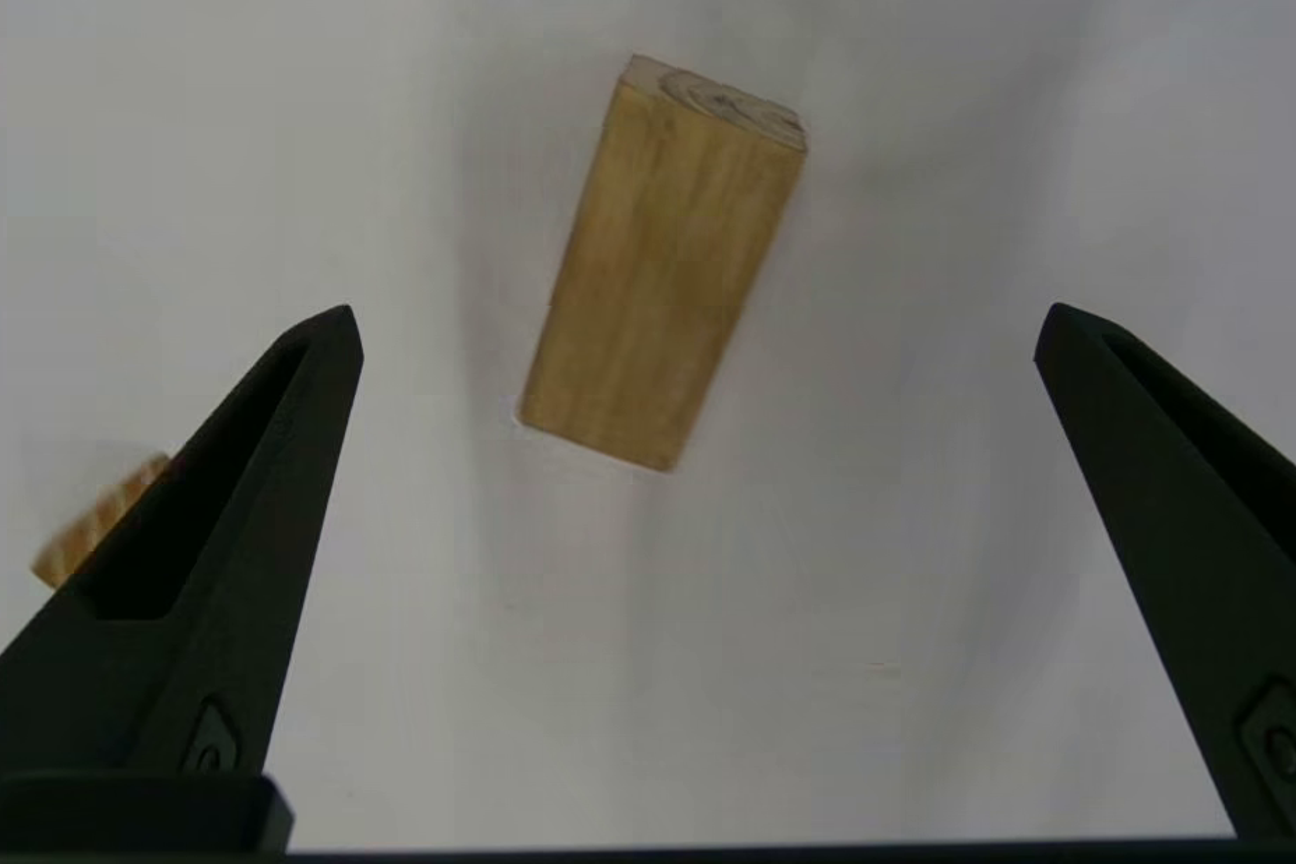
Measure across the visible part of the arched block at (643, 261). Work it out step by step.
True span: about 2.9 cm
Opposite edges: (569, 234), (746, 299)
Span in pixels = sqrt((746 - 569)^2 + (299 - 234)^2) = 189 px
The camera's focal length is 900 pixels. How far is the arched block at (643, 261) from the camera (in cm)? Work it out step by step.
Depth = focal length * true span / span in pixels = 900 * 2.9 / 189 = 13.8 cm
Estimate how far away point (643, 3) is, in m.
0.149
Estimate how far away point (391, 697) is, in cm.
23.6
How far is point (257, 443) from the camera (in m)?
0.096
